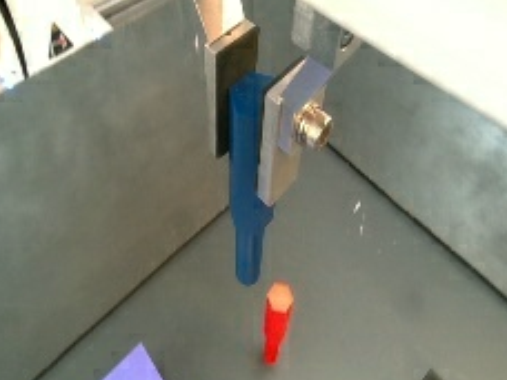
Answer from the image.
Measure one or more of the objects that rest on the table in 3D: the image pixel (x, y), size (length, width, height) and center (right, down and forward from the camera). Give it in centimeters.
1. red plastic peg: [279, 310], [2.3, 2.1, 10.1], [2.1, 11.4, 33.6] cm

